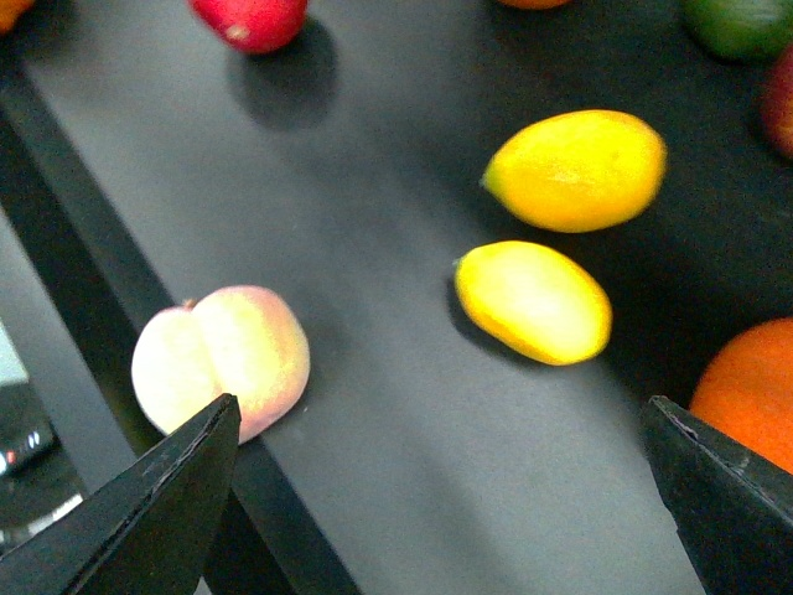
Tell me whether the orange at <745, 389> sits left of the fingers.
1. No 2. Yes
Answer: 1.
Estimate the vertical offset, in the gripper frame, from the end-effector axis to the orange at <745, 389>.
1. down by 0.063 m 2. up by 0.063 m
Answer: 1.
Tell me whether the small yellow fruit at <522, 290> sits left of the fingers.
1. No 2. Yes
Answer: 1.
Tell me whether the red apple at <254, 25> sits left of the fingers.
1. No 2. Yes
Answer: 2.
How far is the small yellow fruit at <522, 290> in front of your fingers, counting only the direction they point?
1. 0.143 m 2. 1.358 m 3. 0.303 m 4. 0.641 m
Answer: 1.
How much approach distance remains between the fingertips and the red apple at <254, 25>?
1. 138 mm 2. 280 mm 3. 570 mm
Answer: 2.
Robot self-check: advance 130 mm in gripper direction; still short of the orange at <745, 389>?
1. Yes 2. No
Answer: 2.
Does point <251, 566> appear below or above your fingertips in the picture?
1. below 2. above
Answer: 1.
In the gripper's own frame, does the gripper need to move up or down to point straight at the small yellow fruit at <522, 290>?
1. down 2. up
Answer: 1.
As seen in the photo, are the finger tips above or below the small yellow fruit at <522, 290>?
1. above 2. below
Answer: 2.
